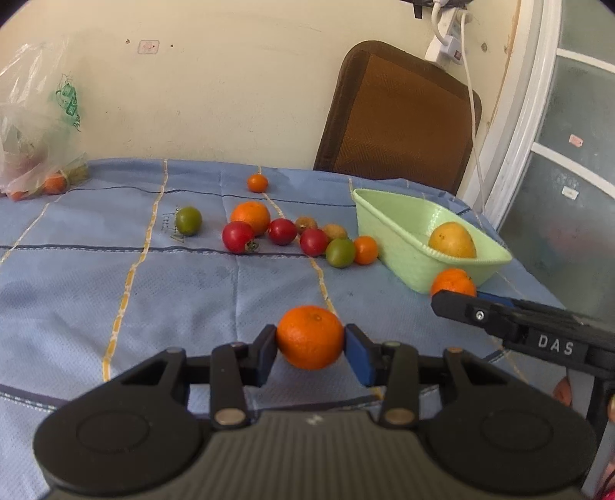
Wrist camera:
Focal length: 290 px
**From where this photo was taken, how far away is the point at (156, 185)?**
14.2 inches

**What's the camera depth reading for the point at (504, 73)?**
19.4 inches

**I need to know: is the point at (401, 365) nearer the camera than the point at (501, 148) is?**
Yes

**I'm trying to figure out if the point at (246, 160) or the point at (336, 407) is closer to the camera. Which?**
The point at (336, 407)

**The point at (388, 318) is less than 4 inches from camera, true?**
No

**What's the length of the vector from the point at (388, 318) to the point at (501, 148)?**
24.9 inches

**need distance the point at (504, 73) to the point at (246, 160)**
27.1 inches

